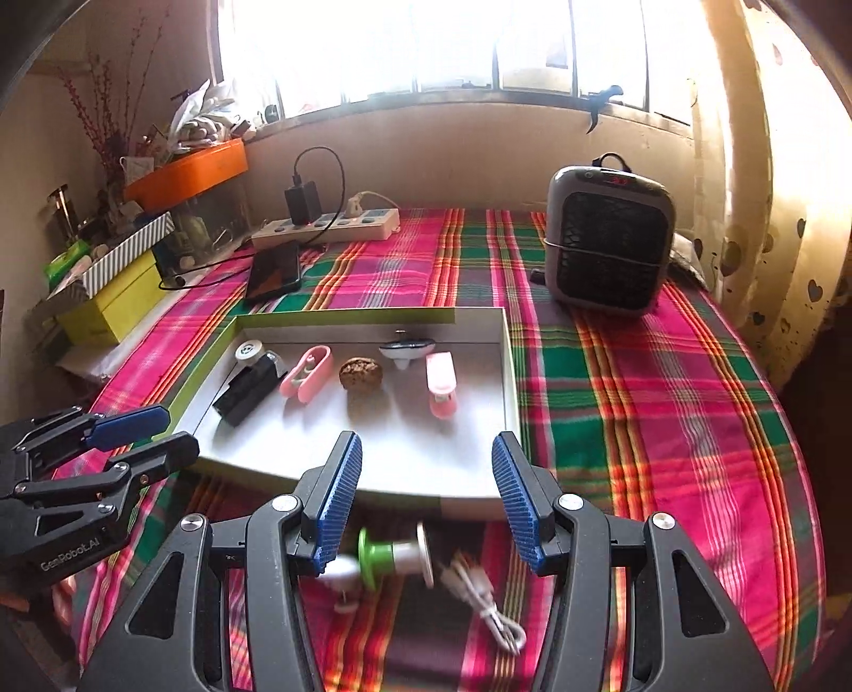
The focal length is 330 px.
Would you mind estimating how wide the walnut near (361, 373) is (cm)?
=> About 3.1 cm
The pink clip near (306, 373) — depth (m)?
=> About 0.239 m
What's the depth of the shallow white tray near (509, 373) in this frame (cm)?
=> About 20.1 cm
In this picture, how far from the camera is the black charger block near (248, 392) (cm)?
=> About 22.0 cm
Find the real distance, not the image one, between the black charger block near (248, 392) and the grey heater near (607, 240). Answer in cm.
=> About 31.0 cm
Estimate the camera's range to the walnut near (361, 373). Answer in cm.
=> About 21.9 cm
